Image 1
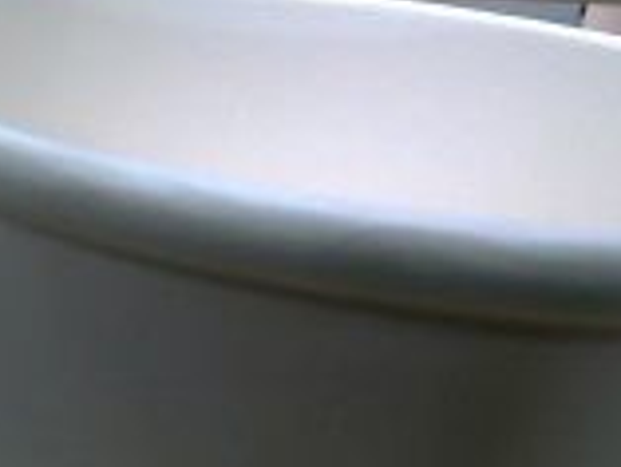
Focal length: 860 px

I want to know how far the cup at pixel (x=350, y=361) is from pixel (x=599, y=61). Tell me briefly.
approx 2.8 inches
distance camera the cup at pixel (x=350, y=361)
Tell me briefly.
The camera is 1.8 inches from the cup at pixel (x=350, y=361).
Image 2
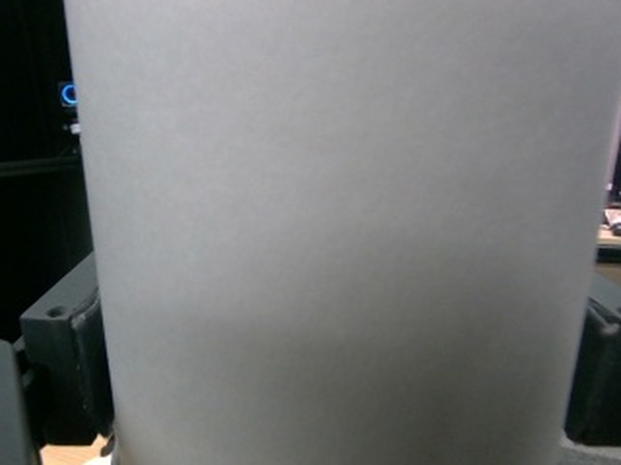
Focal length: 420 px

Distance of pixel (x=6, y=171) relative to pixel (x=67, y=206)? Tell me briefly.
Looks like 8.4 inches.
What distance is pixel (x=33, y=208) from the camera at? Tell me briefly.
The depth is 45.9 inches.
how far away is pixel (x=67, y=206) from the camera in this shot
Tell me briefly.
Around 49.7 inches.
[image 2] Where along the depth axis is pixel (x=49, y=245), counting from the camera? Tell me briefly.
I'd estimate 48.4 inches.
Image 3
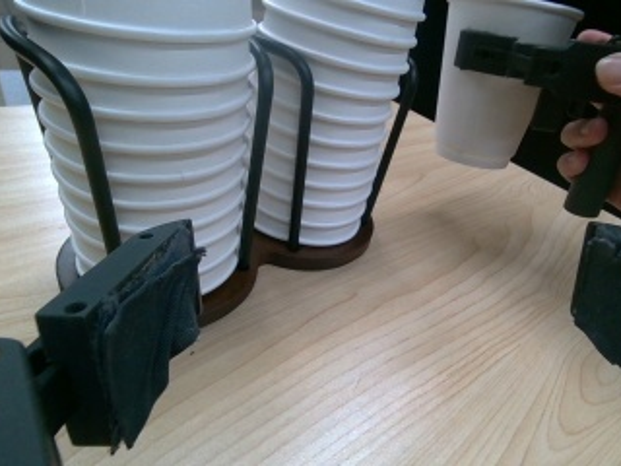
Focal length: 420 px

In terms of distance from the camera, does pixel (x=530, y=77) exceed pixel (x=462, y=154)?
No
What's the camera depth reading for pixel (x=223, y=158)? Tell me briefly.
Roughly 7.5 inches.
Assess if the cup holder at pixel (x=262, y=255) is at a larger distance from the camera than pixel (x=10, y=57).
No
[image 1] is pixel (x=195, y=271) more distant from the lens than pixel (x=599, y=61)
No
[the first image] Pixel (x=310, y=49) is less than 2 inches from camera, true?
No
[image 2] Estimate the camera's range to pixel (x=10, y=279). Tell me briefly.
Looks like 44.5 inches.
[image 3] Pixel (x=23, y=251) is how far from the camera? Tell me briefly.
It's about 10.0 inches away.
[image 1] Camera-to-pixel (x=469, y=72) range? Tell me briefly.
The depth is 4.5 inches.
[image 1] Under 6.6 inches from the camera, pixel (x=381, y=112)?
Yes
